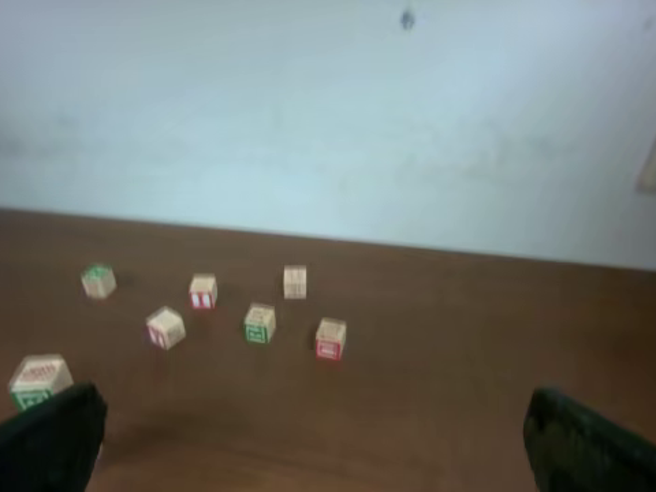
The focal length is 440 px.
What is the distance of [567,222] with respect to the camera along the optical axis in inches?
26.77

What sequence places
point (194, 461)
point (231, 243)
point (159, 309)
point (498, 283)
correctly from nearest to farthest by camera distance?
point (194, 461) < point (159, 309) < point (498, 283) < point (231, 243)

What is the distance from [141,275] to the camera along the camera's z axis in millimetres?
649

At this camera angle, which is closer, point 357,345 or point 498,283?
point 357,345

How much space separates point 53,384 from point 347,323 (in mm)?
339

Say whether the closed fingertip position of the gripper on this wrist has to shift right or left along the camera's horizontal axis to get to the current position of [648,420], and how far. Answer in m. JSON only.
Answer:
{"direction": "right", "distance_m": 0.333}

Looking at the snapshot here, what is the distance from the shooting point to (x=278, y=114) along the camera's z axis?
653 mm

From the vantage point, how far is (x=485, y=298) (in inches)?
24.65

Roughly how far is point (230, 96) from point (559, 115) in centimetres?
45.9

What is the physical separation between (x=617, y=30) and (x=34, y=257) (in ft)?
2.85

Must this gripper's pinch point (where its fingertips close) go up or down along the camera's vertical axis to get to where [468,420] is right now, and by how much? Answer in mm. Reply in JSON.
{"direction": "down", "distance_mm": 143}

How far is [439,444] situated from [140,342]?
1.183 feet

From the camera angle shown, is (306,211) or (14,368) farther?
(306,211)

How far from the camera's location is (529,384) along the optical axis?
49.9cm

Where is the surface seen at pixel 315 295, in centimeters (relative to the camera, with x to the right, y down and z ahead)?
(-1.9, 6.9, 62.0)

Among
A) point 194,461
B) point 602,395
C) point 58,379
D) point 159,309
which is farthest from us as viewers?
point 159,309

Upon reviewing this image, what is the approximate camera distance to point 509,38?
563 millimetres

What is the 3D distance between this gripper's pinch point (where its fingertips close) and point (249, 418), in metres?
0.39

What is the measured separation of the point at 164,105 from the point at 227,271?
27.2 cm

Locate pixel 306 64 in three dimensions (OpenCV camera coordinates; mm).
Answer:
(-30, -251, 611)

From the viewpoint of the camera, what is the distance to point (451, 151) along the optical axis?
2.122 ft

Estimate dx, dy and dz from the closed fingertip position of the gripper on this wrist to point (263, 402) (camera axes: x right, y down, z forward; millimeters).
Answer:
(-65, 131, 371)

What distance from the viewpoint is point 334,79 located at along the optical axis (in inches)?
24.26

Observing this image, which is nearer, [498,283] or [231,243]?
[498,283]

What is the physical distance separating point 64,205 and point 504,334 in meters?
0.77

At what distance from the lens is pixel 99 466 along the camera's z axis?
0.40 m

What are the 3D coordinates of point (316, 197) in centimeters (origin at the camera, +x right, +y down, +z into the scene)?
(-1.9, -7.8, 71.7)
